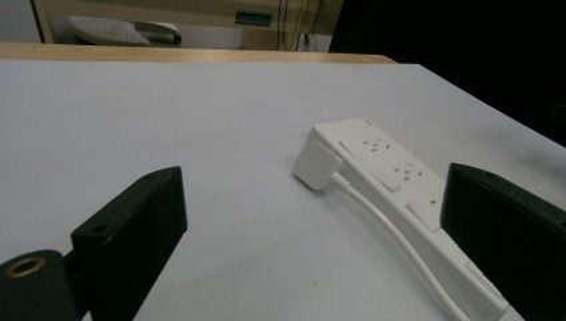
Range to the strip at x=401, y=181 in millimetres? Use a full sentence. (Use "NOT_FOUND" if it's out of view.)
In this image, the depth of the strip at x=401, y=181 is roughly 265 millimeters.
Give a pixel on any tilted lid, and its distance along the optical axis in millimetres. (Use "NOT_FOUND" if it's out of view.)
NOT_FOUND
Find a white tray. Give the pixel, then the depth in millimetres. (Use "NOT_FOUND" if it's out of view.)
NOT_FOUND
